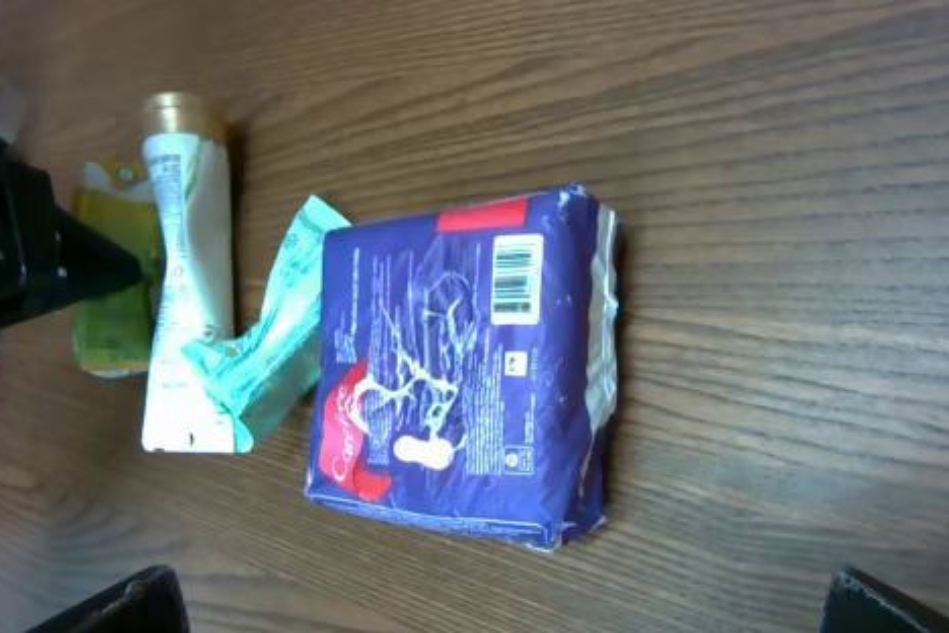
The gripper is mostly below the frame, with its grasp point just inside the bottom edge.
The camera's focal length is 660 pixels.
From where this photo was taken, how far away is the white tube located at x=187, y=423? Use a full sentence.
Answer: The white tube lies at roughly 35.9 cm from the camera.
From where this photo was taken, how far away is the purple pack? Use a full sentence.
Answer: The purple pack lies at roughly 24.3 cm from the camera.
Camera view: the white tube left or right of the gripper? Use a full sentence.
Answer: To reach the white tube, the hand has to go left.
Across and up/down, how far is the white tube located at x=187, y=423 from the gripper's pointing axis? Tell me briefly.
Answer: Go 17.2 cm to the left and 10.8 cm down.
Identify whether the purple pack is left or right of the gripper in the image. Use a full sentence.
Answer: From the hand's current position, the purple pack is to the left.
